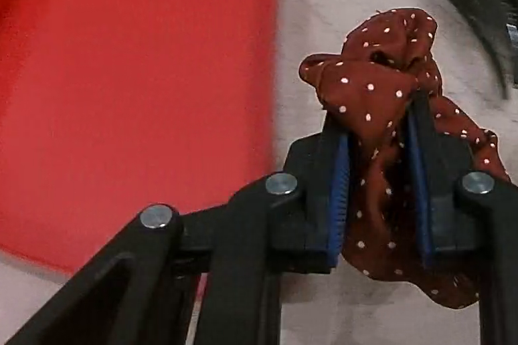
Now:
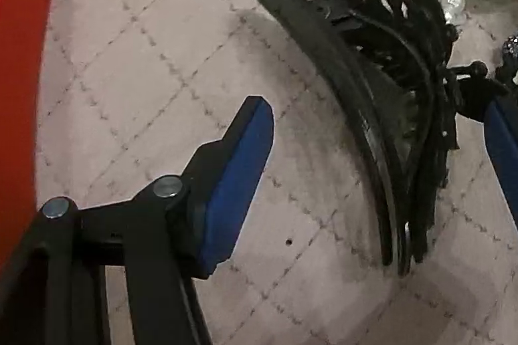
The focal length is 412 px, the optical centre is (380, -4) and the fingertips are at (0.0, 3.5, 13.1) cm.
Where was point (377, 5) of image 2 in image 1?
out of view
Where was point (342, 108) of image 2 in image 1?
[474, 28]
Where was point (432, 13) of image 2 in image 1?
out of view
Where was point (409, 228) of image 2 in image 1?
[515, 78]
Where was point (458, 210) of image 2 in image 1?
out of view
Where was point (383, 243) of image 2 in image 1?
[501, 90]
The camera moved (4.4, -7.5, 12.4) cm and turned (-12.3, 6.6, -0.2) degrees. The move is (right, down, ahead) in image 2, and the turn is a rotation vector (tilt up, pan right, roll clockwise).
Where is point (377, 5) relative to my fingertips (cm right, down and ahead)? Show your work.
In image 1: out of view, so can't triangulate
Estimated depth: about 13.8 cm
Right of the camera = (x - centre x) * depth / focal length = (377 - 380) * 13.8 / 412 = -0.1 cm
Down from the camera = (y - centre y) * depth / focal length = (5 - (-4)) * 13.8 / 412 = 0.3 cm
Offset = (right, down, depth) - fingertips = (-0.1, 0.3, 13.8) - (0.0, 3.5, 13.1) = (-0.1, -3.2, 0.7) cm
Between the fingers? no
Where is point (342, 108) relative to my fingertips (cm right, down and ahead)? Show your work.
In image 1: (474, 28)
Lens distortion: small
Corrected for the turn = (474, 28) rotated by (12.3, -6.6, 0.2) degrees = (425, -60)
Parallax in y = -60 - 108 = -168 px
Pixels from centre = -60 - (-4) = -56 px
Depth = (focal length * move down - pixels from centre * move ahead) / parallax = (412 * (-7.5) - (-56) * 12.4) / (-168) = (-3090 - (-694.4)) / (-168) = -2395.6 / (-168) = 14.3 cm
Right of the camera = (x - centre x) * depth / focal length = (342 - 380) * 14.3 / 412 = -1.3 cm
Down from the camera = (y - centre y) * depth / focal length = (108 - (-4)) * 14.3 / 412 = 3.9 cm
Offset = (right, down, depth) - fingertips = (-1.3, 3.9, 14.3) - (0.0, 3.5, 13.1) = (-1.3, 0.4, 1.2) cm
Between the fingers? maybe
